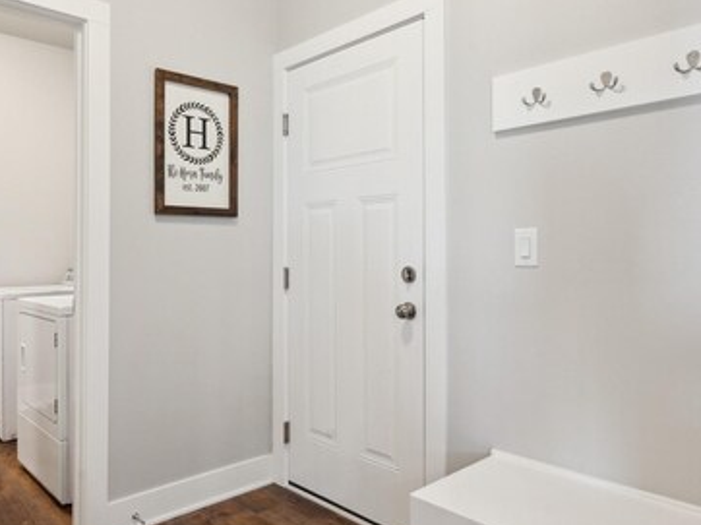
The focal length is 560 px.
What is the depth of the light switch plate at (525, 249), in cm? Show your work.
Edges: (525, 227), (526, 267)
Actual size ≈ 12.3 cm
Apparent size = √((526 - 525)² + (267 - 227)²) = 40 px
Depth = focal length × actual size / apparent size = 560 × 12.3 / 40 = 172.2 cm
